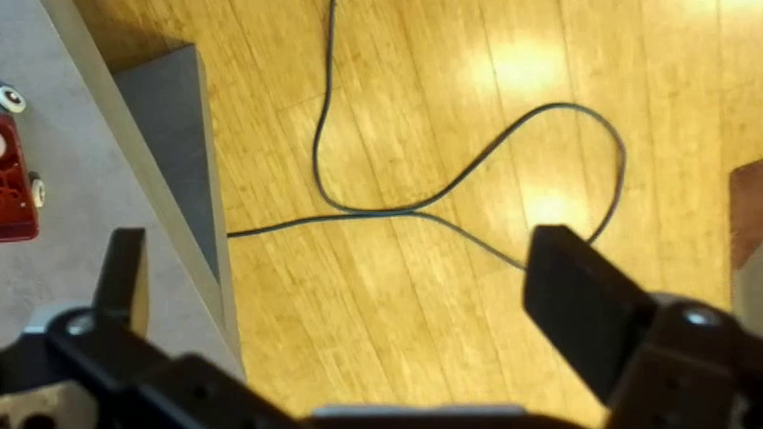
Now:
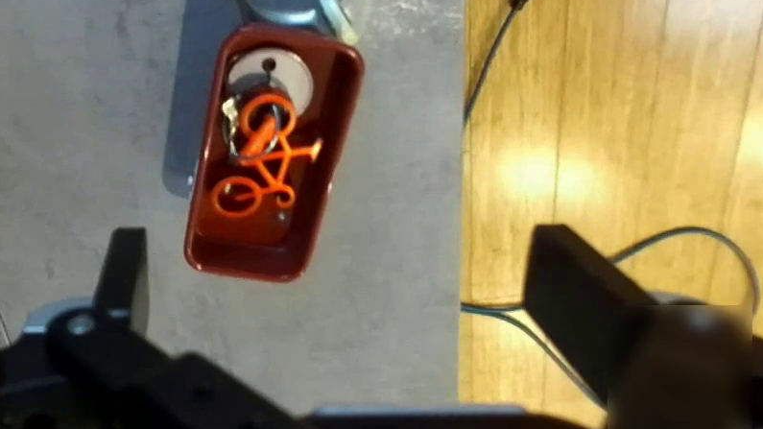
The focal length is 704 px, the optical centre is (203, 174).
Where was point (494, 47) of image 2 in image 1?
out of view
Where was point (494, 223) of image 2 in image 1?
[383, 140]
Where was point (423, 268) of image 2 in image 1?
[127, 212]
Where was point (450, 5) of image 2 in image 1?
[71, 76]
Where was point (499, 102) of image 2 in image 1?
[353, 42]
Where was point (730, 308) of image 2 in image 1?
[606, 163]
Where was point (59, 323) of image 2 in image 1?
on the gripper
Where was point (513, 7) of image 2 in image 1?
out of view
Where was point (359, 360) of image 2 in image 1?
hidden
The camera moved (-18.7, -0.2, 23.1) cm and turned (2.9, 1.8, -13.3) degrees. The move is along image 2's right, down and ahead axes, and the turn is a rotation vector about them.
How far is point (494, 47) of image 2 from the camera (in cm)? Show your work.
Same point in image 1: out of view, so can't triangulate
Estimated depth ≈ 108.6 cm
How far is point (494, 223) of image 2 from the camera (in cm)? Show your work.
Same point in image 1: (383, 140)
Lens distortion: small
With the camera's turn undone = (383, 140) rotated by (-2.9, -1.8, 13.3) degrees = (359, 215)
Disparity in x = 359 - 494 = -135 px
Pixels from centre = 359 - 203 = 156 px
Depth = (focal length × move right - pixels from centre × move ahead) / disparity = (704 × (-18.7) - 156 × 23.1) / (-135) = (-13164.8 - 3603.6) / (-135) = -16768.4 / (-135) = 124.2 cm
